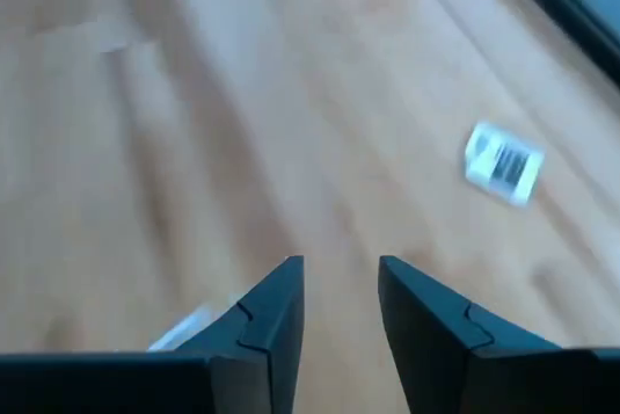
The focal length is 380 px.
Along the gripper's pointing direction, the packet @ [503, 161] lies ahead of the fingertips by 18 cm.
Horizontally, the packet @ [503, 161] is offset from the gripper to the right.
